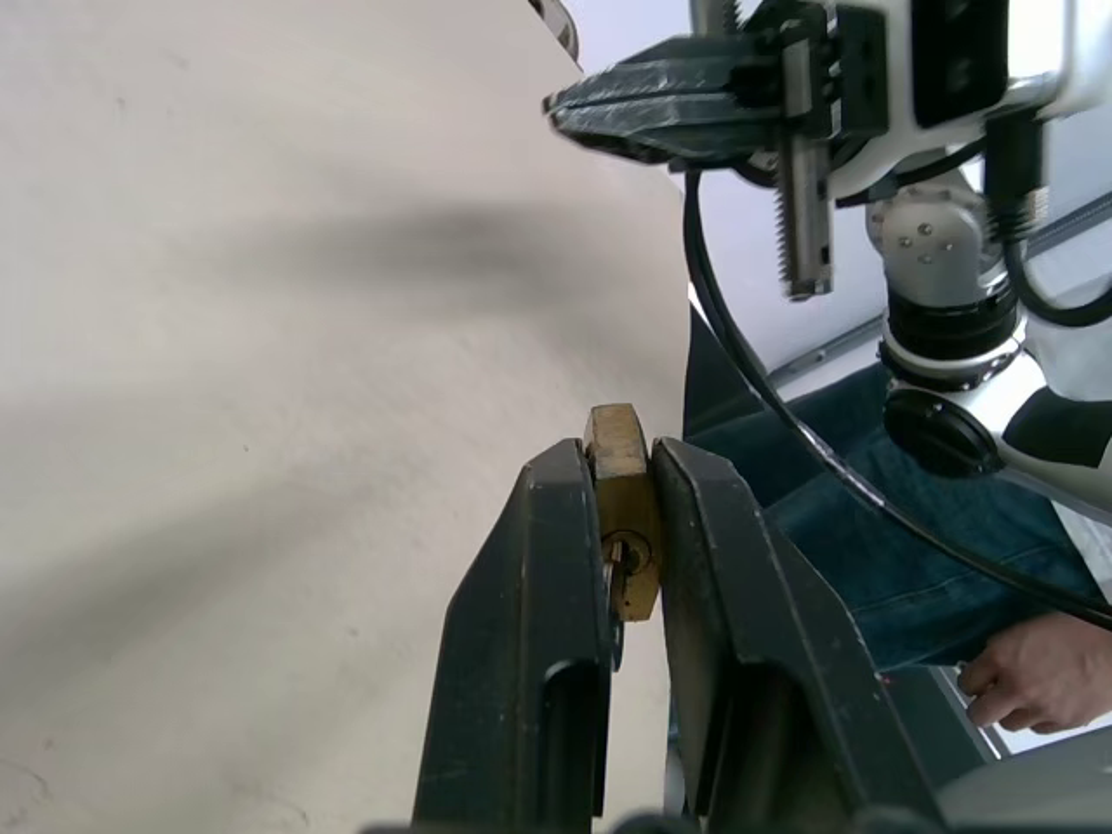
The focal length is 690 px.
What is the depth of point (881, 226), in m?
0.300
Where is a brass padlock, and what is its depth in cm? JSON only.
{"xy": [621, 522], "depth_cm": 9.2}
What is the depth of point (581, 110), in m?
0.181
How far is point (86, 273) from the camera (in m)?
0.173
